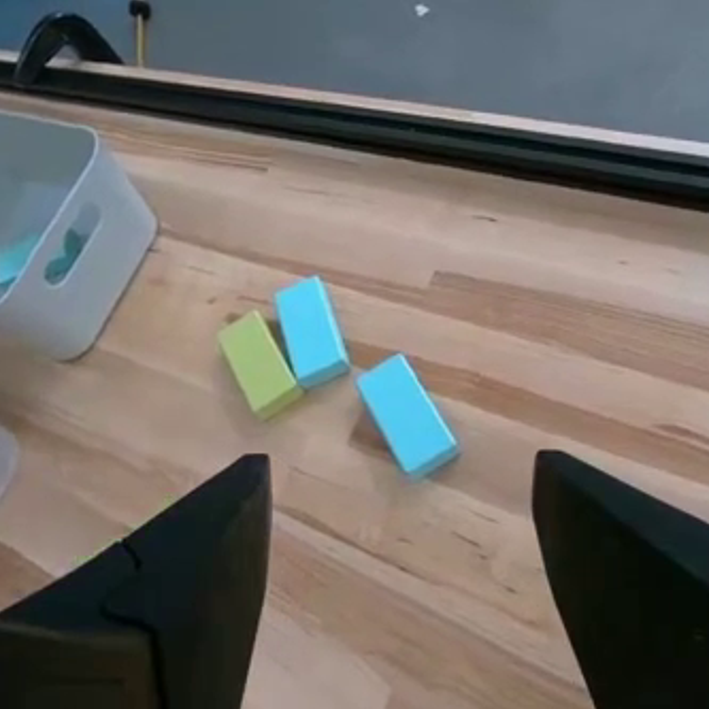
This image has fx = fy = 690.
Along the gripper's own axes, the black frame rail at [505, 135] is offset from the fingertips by 8.4 centimetres right, 3.8 centimetres up and 33.7 centimetres forward.
